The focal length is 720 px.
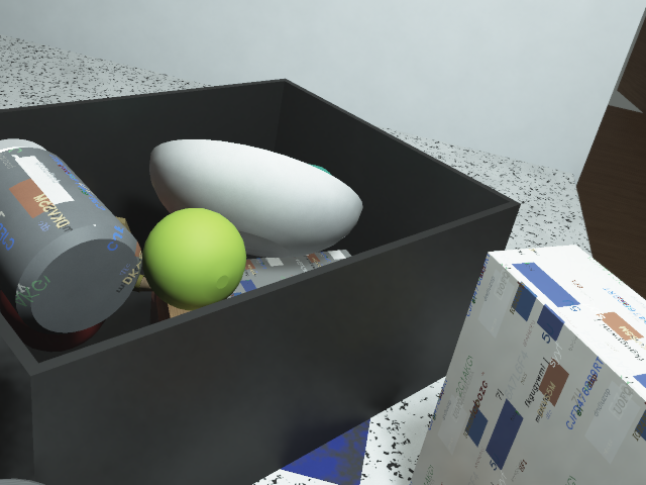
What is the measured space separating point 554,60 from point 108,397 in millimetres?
909

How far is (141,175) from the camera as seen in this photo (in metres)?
0.679

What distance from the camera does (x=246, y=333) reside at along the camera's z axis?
0.415m

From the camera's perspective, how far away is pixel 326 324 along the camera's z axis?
46.9 cm

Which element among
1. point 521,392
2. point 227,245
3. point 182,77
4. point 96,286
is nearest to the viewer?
point 521,392

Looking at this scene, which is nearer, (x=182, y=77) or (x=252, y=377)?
(x=252, y=377)

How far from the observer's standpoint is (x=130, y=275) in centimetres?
44.3

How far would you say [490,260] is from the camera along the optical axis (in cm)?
39.8

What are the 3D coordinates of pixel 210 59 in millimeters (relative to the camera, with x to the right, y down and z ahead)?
(-186, -303, 1183)

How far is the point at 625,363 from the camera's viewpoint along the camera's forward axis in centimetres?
32.8

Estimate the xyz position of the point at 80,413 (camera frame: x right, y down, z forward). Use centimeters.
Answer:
(-12.0, 8.5, 35.4)

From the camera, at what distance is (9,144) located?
46.3 cm

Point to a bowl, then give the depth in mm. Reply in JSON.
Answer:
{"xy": [256, 195], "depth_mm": 529}

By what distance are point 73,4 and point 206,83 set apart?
25.6 centimetres

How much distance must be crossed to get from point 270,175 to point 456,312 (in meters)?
0.198

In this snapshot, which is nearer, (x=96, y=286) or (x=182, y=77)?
(x=96, y=286)

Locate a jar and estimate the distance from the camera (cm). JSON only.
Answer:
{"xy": [43, 236], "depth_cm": 39.9}

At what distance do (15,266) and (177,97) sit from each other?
0.305 m

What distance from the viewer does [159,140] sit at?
0.675 metres
